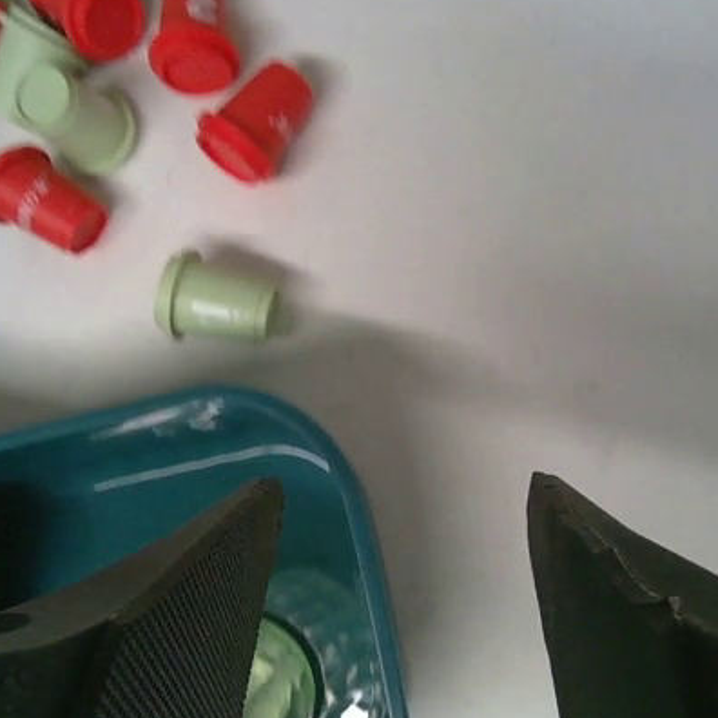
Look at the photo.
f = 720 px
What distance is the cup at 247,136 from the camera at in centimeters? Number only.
26.9
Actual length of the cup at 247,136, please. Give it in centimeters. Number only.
4.7
